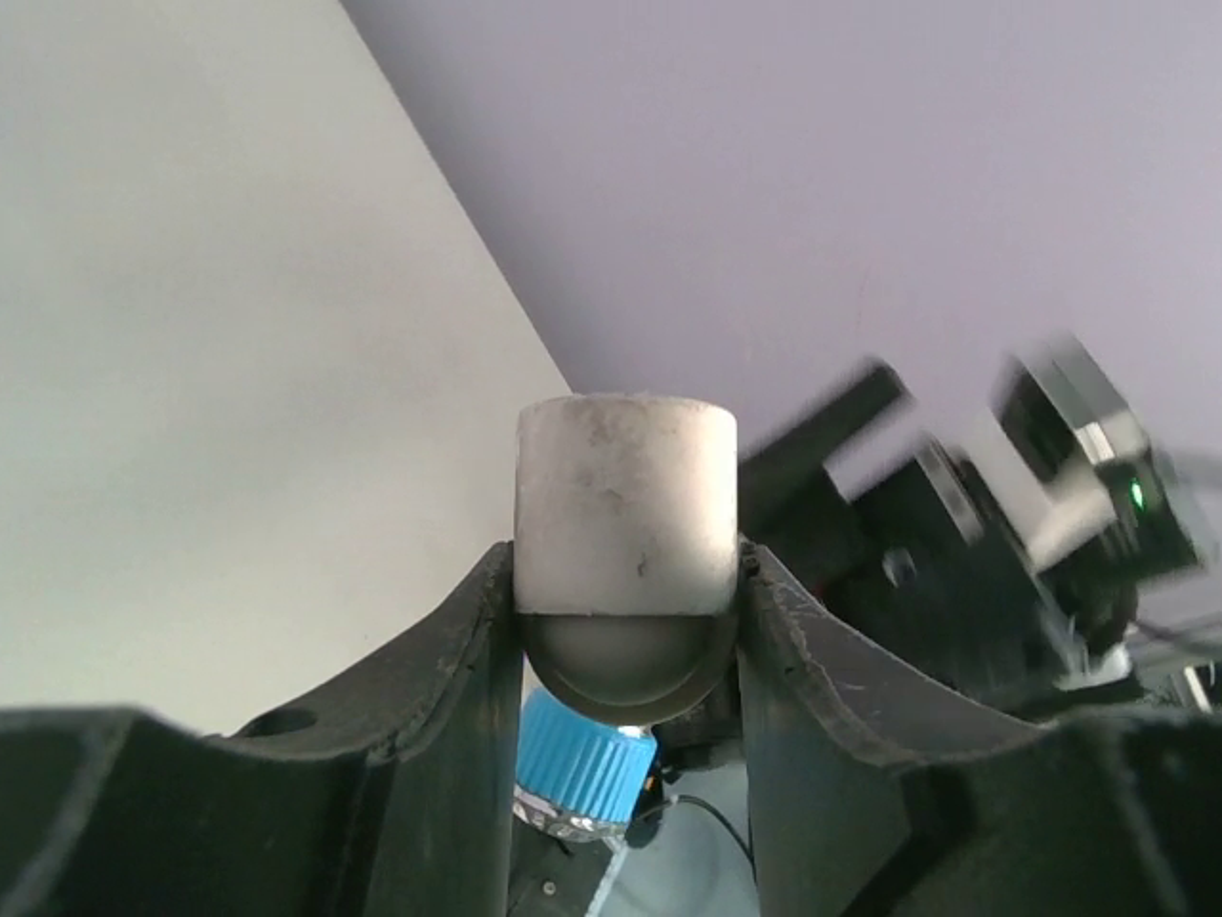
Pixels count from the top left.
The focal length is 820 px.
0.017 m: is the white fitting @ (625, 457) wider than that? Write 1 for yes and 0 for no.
1

